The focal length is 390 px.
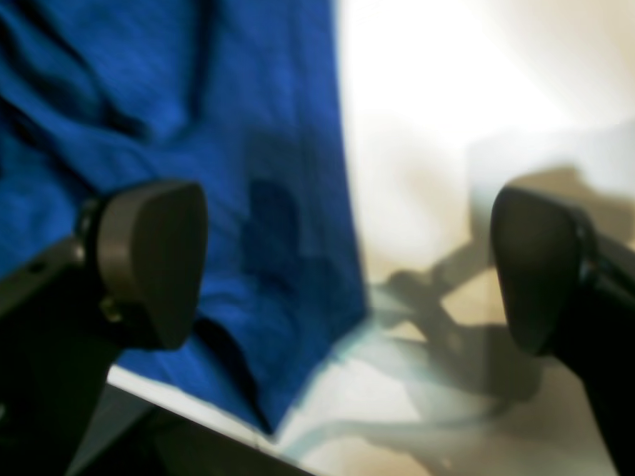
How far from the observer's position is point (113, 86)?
14.5 centimetres

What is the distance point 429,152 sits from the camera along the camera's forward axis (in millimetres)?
111

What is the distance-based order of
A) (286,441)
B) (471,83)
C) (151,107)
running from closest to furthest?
(471,83)
(151,107)
(286,441)

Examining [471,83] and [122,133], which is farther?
[122,133]

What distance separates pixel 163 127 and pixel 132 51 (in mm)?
25

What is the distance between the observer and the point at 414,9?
0.323 feet

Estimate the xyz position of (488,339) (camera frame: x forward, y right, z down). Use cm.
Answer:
(12.6, 5.7, 3.4)

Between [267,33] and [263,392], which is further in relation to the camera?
[263,392]

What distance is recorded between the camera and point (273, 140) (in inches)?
5.03

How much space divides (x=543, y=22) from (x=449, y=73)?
0.076 ft

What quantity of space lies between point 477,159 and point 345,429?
13.0 cm

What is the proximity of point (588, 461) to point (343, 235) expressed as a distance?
117 mm

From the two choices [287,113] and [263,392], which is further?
[263,392]

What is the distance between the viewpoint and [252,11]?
0.373ft

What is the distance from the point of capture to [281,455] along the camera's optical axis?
0.202m

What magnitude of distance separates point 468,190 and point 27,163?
18.6cm

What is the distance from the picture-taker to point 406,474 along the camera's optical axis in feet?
0.554

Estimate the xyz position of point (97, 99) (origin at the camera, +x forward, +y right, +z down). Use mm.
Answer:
(152, -81, -51)

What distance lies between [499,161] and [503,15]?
0.115ft

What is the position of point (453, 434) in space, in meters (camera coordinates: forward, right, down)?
(0.149, 0.053, 0.077)

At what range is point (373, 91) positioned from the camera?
0.111m

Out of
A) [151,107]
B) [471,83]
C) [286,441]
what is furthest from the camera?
[286,441]

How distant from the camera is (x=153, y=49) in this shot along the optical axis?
0.433 ft
